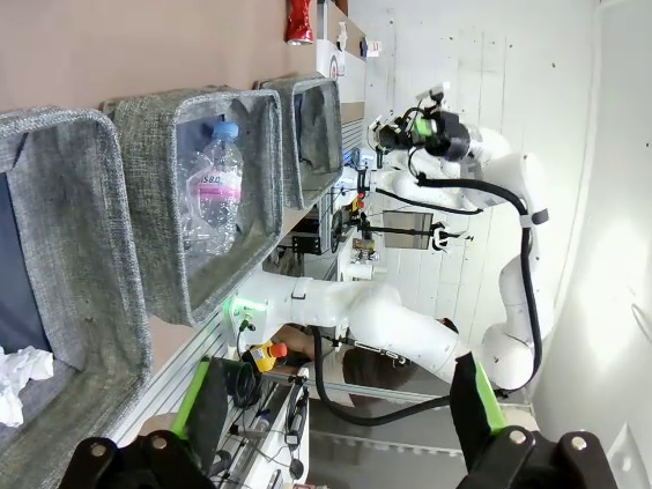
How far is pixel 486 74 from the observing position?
2.960m

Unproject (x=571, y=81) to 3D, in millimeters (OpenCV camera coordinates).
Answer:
(1962, -1313, 2767)

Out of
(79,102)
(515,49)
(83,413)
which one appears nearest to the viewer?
(83,413)

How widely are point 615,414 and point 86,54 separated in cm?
302.5

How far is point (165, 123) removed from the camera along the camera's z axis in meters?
0.308

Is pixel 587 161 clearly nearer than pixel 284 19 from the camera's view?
No

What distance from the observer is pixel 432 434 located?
3.053 m

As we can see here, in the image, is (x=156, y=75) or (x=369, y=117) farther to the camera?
(x=369, y=117)

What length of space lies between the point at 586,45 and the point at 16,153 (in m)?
3.650

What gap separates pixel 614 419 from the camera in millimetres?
2097

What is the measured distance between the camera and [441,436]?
3019 millimetres

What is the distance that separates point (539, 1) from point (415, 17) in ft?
3.399

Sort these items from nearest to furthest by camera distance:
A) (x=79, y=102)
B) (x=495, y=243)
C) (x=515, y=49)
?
(x=79, y=102) < (x=515, y=49) < (x=495, y=243)

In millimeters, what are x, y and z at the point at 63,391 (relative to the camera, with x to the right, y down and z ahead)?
(-223, 123, 290)

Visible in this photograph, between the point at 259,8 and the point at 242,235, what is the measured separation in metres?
0.381

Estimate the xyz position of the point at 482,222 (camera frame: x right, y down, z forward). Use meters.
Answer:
(1.319, -0.191, 3.359)

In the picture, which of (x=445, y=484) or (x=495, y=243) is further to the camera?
(x=495, y=243)

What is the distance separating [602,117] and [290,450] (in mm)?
3155

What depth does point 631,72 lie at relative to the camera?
213.6cm

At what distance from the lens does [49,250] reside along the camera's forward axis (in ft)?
0.908

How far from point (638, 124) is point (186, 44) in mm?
2839

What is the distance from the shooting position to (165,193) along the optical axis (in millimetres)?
329

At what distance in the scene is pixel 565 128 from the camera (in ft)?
9.549
